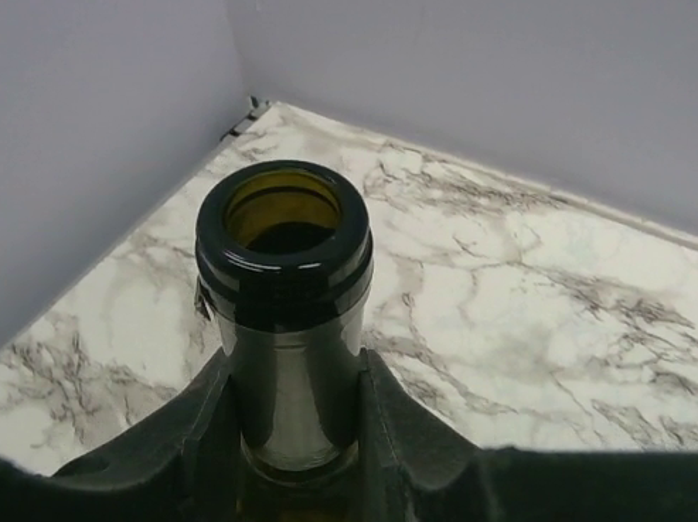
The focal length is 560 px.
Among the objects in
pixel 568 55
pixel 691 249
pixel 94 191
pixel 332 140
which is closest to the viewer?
pixel 568 55

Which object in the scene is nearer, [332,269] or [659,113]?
[332,269]

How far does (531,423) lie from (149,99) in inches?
17.03

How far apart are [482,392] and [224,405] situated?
0.301 m

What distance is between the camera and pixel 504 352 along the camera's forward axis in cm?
39.8

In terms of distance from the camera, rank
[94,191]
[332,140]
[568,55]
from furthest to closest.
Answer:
[332,140] > [94,191] > [568,55]

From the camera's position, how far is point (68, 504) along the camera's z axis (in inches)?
1.83

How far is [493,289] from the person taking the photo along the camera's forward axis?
43.4 centimetres

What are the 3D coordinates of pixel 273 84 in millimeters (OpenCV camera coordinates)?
(-82, -192, 610)

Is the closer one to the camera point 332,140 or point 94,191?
point 94,191

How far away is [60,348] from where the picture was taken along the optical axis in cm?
42.7

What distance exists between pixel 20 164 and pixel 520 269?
40.5 cm

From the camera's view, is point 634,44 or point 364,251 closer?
point 364,251

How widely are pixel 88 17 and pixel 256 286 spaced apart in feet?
1.470

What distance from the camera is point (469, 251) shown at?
45.9 cm

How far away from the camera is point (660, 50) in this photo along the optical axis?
1.253 feet

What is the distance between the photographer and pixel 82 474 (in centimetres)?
6.9

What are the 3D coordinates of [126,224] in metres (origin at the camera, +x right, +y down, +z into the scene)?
(-0.220, -0.036, 0.542)

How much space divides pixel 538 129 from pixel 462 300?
0.164 m

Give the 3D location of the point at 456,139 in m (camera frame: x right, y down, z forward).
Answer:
(0.100, -0.113, 0.528)

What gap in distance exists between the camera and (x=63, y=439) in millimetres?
378

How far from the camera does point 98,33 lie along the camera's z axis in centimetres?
45.3

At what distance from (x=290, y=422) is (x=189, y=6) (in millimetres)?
510
